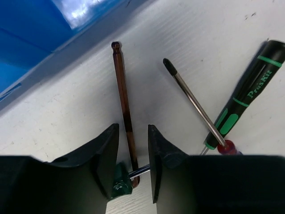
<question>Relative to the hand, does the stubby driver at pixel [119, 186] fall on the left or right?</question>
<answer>left</answer>
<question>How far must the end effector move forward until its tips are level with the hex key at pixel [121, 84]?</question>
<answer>0.017 m</answer>
